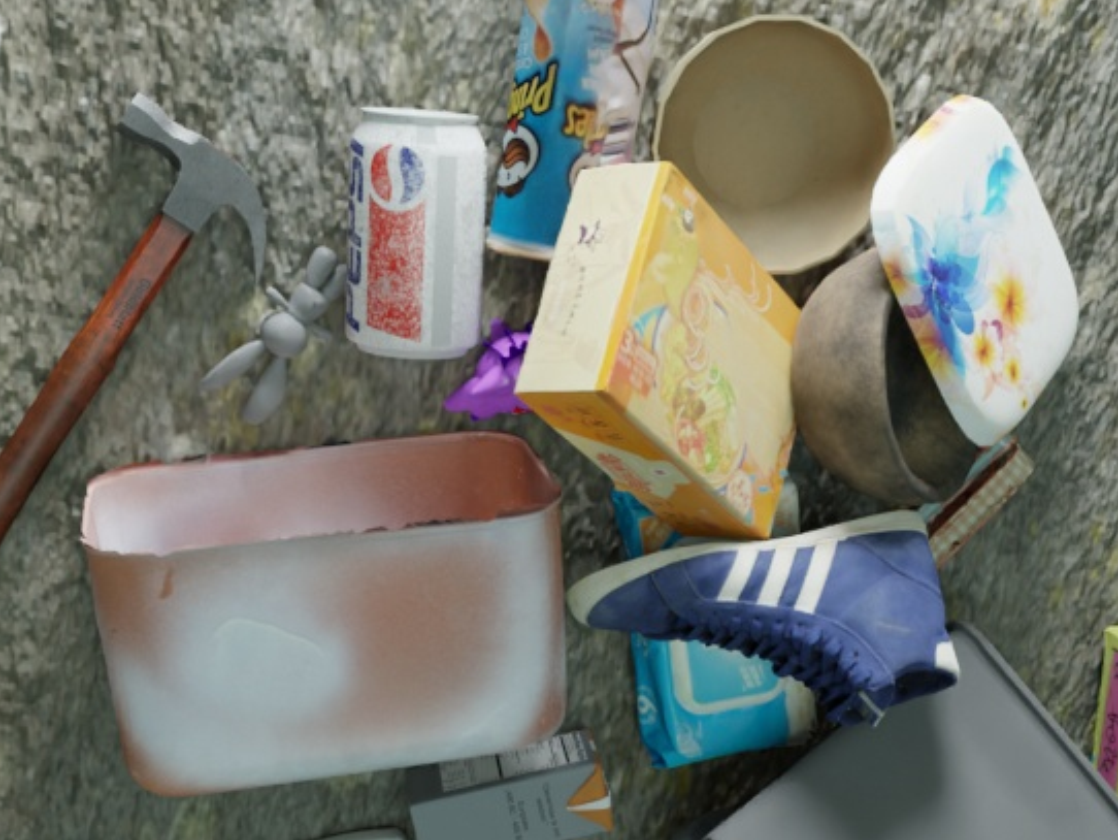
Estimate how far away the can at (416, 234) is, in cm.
109.7
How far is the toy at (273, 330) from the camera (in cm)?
111.8
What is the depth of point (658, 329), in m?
1.058
